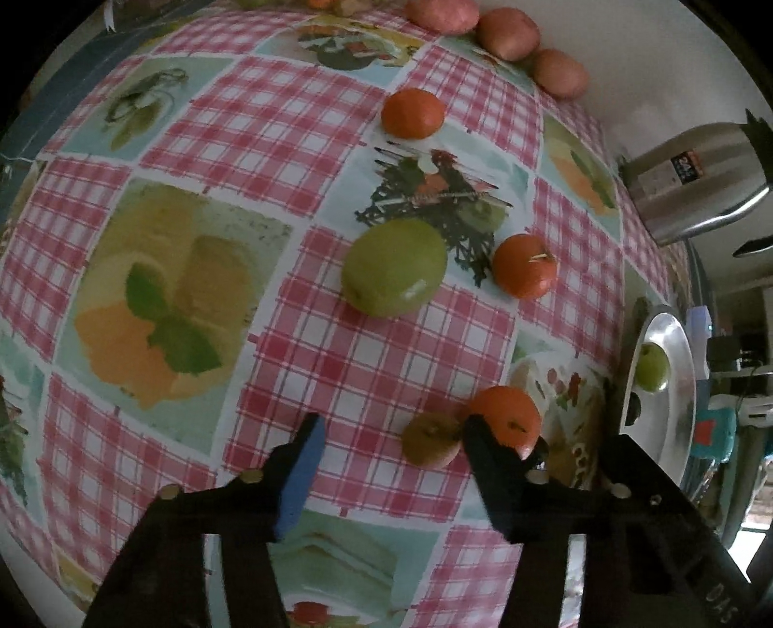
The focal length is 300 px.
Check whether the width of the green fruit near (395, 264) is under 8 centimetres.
Yes.
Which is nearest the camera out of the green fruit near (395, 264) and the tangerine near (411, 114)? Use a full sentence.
In the depth comparison of the green fruit near (395, 264) and the tangerine near (411, 114), the closer one is the green fruit.
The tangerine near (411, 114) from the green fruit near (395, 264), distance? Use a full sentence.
Between the tangerine near (411, 114) and the green fruit near (395, 264), the distance is 0.100 metres.
